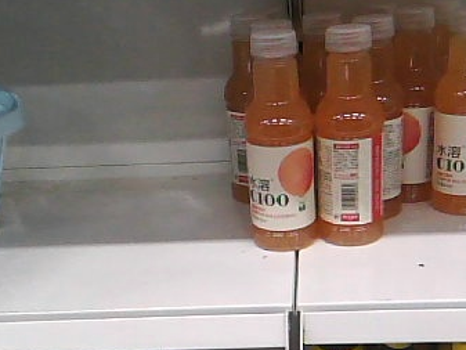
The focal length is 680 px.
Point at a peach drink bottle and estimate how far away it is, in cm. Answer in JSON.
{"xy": [350, 118], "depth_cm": 60.2}
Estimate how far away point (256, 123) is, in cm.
60.6
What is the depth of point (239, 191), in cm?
76.4
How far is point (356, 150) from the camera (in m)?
0.61
